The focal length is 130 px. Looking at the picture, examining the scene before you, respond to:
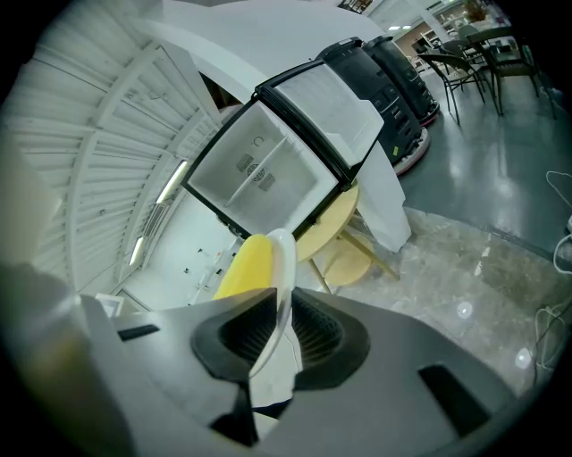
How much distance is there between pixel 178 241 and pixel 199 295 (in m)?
1.971

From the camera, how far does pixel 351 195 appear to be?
466 mm

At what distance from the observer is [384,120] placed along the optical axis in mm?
640

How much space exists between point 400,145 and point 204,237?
4627 mm

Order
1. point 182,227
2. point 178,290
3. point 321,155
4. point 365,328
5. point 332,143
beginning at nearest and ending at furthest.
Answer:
1. point 365,328
2. point 332,143
3. point 321,155
4. point 182,227
5. point 178,290

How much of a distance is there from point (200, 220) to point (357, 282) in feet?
13.607

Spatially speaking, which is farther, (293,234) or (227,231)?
(227,231)

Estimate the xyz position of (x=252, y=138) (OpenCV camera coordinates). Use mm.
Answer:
(-161, -422, 575)

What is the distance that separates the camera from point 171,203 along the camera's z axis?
3381 mm

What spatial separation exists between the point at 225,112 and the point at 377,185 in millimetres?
3603

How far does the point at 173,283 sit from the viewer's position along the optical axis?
393.7 cm

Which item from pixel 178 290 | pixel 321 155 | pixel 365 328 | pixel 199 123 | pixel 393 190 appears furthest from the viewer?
pixel 178 290

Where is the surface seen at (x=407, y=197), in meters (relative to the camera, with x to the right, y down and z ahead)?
(0.783, -0.183, 0.684)

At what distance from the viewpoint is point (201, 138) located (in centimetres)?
278.9

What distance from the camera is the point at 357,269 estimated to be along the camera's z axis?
71.1 centimetres

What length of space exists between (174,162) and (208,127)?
119.1 centimetres

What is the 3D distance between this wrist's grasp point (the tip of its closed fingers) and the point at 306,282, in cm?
134.5

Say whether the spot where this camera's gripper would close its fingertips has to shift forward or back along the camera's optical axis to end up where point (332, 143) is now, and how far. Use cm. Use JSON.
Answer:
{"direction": "forward", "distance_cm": 29.9}

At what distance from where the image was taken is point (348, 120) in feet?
1.367

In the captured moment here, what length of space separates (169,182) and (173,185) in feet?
2.287

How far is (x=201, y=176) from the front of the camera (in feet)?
1.474

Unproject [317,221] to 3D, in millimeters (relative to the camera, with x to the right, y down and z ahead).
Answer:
(127, -18, 533)

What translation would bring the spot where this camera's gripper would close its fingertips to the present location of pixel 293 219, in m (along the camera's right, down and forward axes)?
(0.040, -0.084, 0.485)

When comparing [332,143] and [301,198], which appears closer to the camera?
[332,143]

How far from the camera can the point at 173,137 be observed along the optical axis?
1.992 metres

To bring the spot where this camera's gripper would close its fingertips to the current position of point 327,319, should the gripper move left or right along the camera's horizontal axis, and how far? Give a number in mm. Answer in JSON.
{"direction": "right", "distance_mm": 30}
